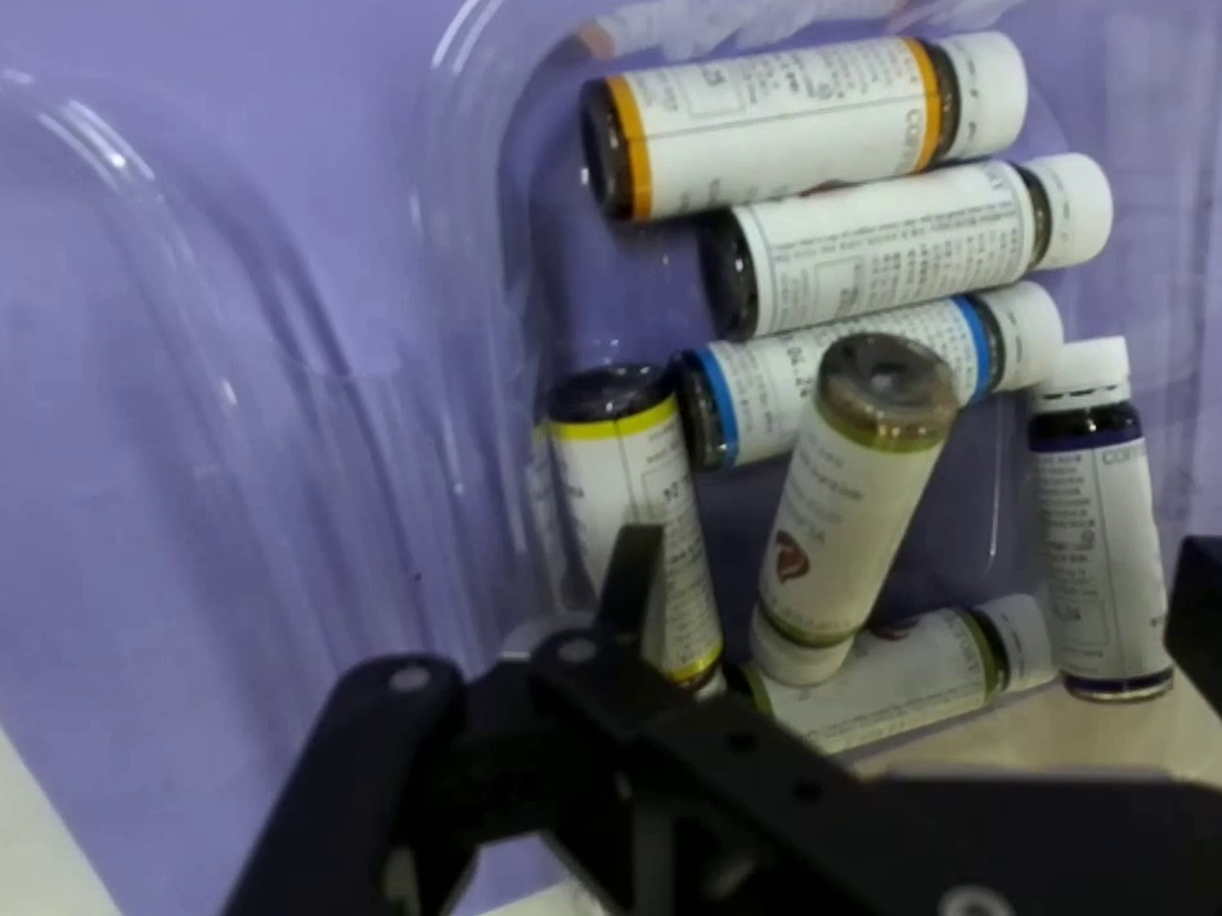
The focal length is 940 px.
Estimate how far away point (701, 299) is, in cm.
18.8
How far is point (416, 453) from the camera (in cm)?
18.1
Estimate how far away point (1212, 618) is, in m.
0.147
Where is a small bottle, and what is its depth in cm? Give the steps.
Pixel: (1109, 598)
Edge pixels: (1078, 342), (1118, 700)
Apparent span = sqrt((1118 - 1078)^2 + (700 - 342)^2) = 360 px
Real span ≈ 7.8 cm
Distance = focal length * real span / apparent span = 940 * 7.8 / 360 = 20.4 cm
